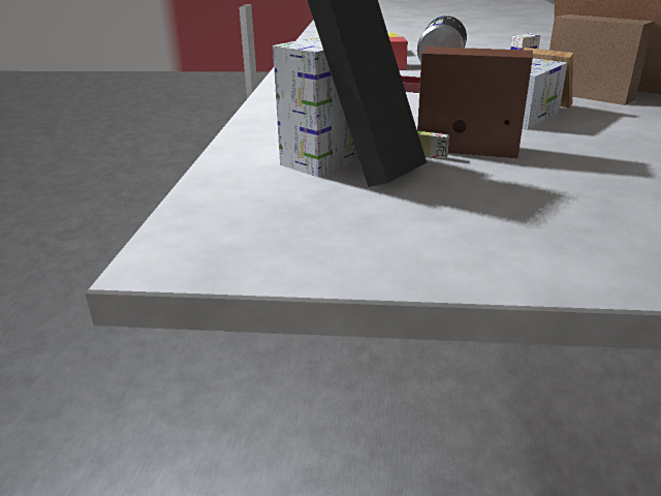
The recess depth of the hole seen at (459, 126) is 0.3 inches.
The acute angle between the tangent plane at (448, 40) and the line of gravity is 0 degrees.
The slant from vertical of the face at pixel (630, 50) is 0 degrees.
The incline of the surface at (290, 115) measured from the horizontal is 90 degrees.
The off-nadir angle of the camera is 61 degrees.
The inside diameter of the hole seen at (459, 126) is 0.5 inches.
